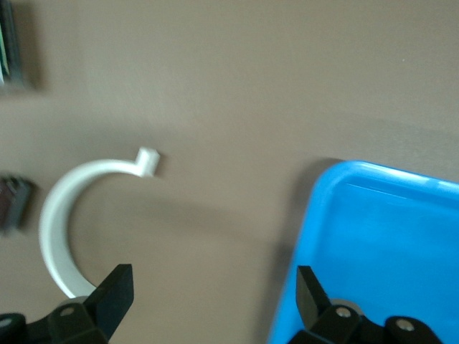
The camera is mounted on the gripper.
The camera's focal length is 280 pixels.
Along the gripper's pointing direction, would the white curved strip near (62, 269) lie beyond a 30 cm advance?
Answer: no
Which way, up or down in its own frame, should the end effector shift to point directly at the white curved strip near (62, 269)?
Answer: Move the gripper down.
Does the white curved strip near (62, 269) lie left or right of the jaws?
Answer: For the white curved strip near (62, 269), it's left.
